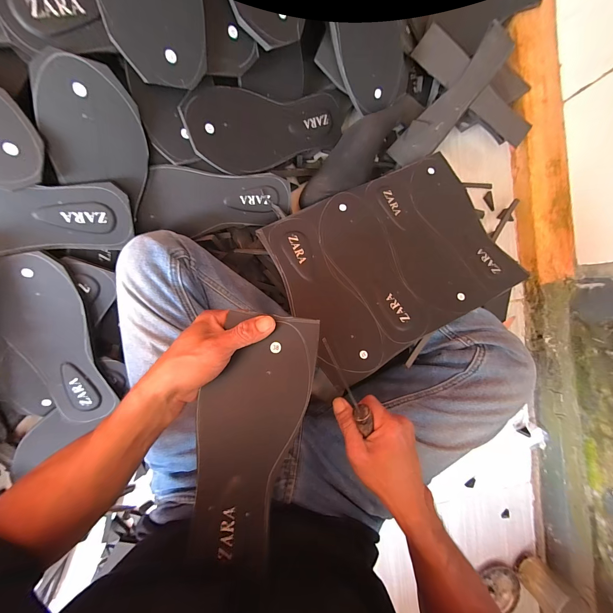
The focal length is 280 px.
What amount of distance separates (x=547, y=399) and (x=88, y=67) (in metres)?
0.882

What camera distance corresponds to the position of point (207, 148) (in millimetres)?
368

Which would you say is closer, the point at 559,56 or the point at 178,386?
the point at 178,386

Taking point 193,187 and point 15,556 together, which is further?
point 193,187

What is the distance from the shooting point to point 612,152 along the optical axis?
47.1cm

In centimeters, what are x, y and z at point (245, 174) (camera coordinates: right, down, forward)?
(-8.9, -19.3, 40.2)

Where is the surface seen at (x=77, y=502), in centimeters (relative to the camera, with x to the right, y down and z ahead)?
(-19.6, 16.7, 23.5)

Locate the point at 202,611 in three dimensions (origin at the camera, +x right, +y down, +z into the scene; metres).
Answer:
(-0.092, 0.270, 0.243)

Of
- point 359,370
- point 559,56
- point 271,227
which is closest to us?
point 359,370

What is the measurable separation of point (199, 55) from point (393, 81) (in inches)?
11.56

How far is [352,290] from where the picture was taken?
397 mm

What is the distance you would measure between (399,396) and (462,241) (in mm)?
255

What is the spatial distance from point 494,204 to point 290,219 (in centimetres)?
42.8

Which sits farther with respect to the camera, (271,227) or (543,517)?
(543,517)

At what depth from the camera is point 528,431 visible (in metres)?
0.566

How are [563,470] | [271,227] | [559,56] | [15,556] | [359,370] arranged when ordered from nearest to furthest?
[15,556] < [359,370] < [271,227] < [559,56] < [563,470]

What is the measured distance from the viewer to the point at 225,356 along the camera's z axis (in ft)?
0.811

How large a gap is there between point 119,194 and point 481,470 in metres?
0.797

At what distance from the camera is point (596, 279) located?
19.45 inches

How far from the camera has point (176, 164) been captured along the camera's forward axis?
370 mm

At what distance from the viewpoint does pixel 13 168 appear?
0.960 feet

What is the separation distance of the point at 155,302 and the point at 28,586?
9.66 inches

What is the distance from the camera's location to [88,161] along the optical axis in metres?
0.327
